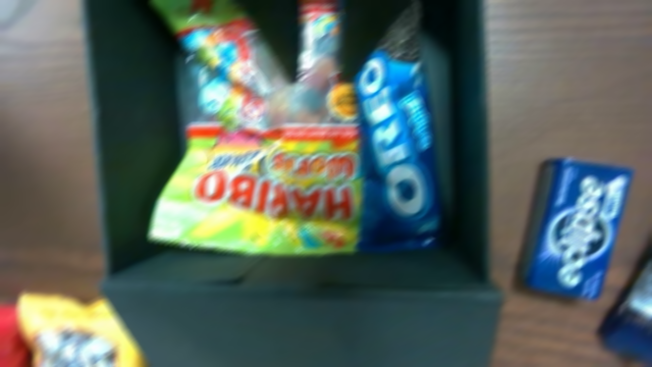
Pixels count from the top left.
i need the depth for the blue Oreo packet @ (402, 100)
17.4 centimeters

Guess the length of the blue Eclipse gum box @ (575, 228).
7.7 centimeters

